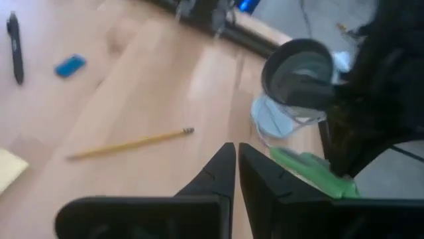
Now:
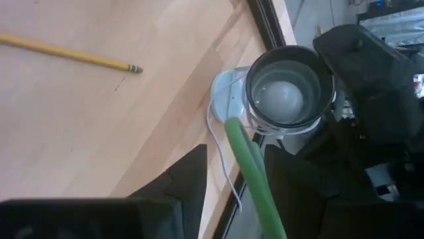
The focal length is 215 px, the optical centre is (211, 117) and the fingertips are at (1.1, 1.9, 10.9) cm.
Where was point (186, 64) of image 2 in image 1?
[222, 110]
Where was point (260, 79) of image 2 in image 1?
[277, 83]
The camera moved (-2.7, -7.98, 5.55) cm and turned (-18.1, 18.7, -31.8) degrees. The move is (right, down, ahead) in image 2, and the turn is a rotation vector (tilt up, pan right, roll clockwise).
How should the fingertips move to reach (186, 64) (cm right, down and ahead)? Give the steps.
Match in image 1: (222, 110)
Lens distortion: small
Corrected for the turn = (222, 110) rotated by (18.1, -18.7, 31.8) degrees = (174, 28)
Disparity in y = 28 − 64 = -36 px
Pixels from centre = 28 − 117 = -89 px
Depth = (focal length × move down − pixels from centre × move ahead) / disparity = (215 × (-7.98) − (-89) × 5.55) / (-36) = (-1715.7 − (-493.95)) / (-36) = -1221.75 / (-36) = 33.9 cm
Right of the camera = (x − centre x) × depth / focal length = (186 − 211) × 33.9 / 215 = -3.9 cm
Down from the camera = (y − centre y) × depth / focal length = (64 − 117) × 33.9 / 215 = -8.4 cm
From the fingertips = (right, down, depth) − fingertips = (-3.9, -8.4, 33.9) − (1.1, 1.9, 10.9) = (-5.0, -10.3, 23.0) cm
Would the fingertips close on that exact spot? no
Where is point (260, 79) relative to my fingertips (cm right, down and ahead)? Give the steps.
Match in image 1: (277, 83)
Lens distortion: small
Corrected for the turn = (277, 83) rotated by (18.1, -18.7, 31.8) degrees = (237, 38)
Disparity in y = 38 − 79 = -41 px
Pixels from centre = 38 − 117 = -79 px
Depth = (focal length × move down − pixels from centre × move ahead) / disparity = (215 × (-7.98) − (-79) × 5.55) / (-41) = (-1715.7 − (-438.45)) / (-41) = -1277.25 / (-41) = 31.2 cm
Right of the camera = (x − centre x) × depth / focal length = (260 − 211) × 31.2 / 215 = 7.1 cm
Down from the camera = (y − centre y) × depth / focal length = (79 − 117) × 31.2 / 215 = -5.5 cm
From the fingertips = (right, down, depth) − fingertips = (7.1, -5.5, 31.2) − (1.1, 1.9, 10.9) = (6.0, -7.4, 20.3) cm
Would the fingertips close on that exact spot? no
